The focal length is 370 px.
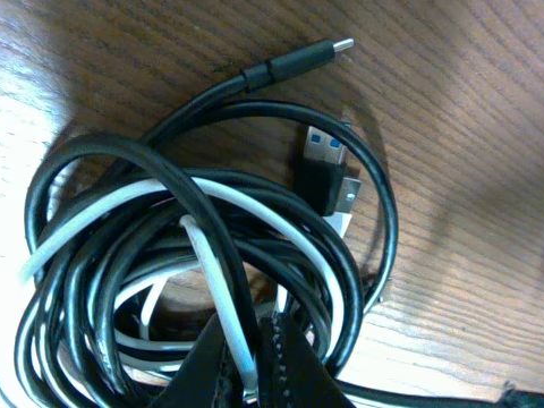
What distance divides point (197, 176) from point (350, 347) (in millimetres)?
75

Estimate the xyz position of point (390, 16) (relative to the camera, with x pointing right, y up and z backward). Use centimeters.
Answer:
(3.4, 5.5, -10.9)

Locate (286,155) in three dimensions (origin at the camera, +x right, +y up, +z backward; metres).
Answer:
(0.004, 0.015, -0.117)

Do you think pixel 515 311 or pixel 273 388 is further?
pixel 515 311

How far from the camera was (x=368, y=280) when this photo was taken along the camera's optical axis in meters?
0.159

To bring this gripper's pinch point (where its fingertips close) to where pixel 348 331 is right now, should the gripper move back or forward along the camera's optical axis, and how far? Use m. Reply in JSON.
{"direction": "forward", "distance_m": 0.025}

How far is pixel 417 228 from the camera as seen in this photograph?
0.155m

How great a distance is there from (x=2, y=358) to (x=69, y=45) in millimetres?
97

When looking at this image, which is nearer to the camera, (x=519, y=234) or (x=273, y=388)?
(x=273, y=388)

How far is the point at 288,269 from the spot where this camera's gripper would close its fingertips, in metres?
0.022

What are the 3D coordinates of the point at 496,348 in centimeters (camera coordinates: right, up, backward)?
(13.8, -8.9, -23.2)

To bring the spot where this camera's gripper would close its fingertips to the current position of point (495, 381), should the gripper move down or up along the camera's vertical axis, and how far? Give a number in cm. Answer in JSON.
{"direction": "down", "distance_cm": 8.6}

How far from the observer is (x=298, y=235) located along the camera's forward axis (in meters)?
0.101

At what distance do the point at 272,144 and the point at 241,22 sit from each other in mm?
35

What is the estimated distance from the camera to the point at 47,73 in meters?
0.084

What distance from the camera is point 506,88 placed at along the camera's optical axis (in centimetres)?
13.7

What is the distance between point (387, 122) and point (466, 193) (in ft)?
0.186

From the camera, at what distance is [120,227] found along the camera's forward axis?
0.295ft

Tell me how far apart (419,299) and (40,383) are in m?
0.158

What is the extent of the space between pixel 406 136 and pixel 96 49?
101 mm

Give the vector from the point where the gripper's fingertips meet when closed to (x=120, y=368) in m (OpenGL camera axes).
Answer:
(-0.036, -0.011, -0.003)

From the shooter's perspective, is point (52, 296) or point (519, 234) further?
point (519, 234)

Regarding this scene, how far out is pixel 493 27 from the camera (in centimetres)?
12.3

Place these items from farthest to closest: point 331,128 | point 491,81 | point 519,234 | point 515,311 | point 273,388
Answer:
1. point 515,311
2. point 519,234
3. point 491,81
4. point 331,128
5. point 273,388

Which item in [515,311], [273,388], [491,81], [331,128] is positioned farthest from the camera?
[515,311]

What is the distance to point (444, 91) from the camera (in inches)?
5.04

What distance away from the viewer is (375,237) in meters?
0.149
